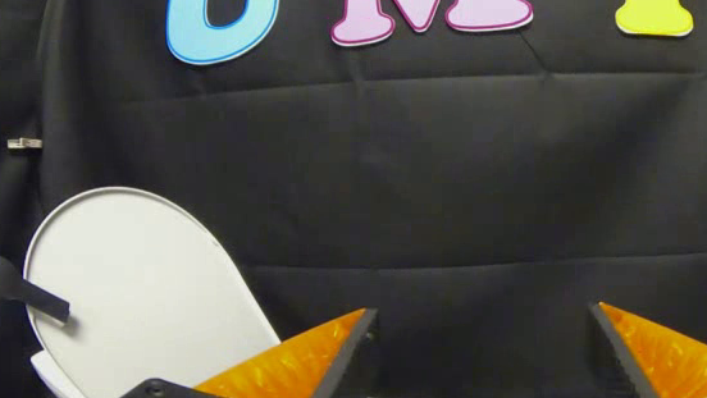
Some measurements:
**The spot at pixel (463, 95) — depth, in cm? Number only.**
67.5

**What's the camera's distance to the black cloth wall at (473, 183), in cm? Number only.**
70.2

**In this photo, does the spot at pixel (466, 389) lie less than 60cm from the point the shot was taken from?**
no

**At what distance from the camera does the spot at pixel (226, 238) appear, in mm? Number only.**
870

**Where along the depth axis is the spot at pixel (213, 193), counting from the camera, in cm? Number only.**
85.6

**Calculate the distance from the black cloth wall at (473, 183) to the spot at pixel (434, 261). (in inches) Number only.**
7.1

